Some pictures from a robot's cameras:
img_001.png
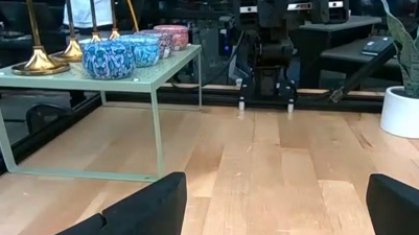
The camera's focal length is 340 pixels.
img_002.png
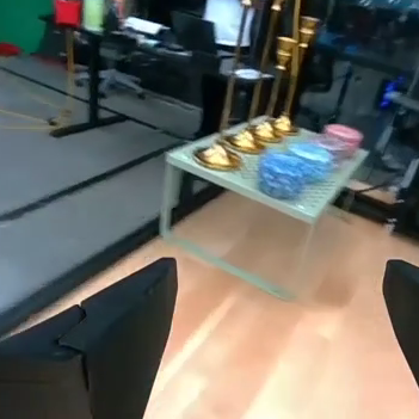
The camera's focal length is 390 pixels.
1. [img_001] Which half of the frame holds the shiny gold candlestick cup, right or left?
Left
